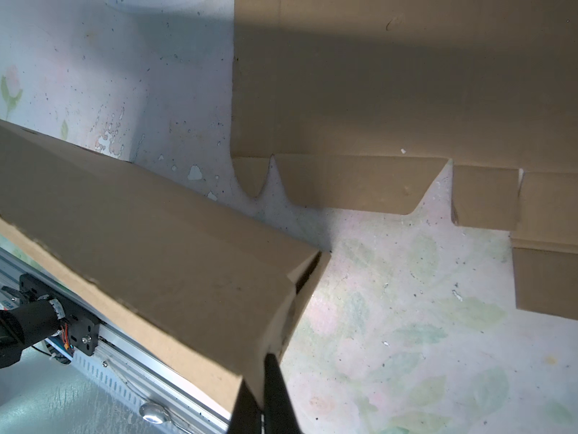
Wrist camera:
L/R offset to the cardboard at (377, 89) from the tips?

Probably 109 mm to the right.

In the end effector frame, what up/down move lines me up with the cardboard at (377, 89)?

Estimate: 92 mm up.

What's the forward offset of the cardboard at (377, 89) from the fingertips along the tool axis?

186 mm in the pointing direction.

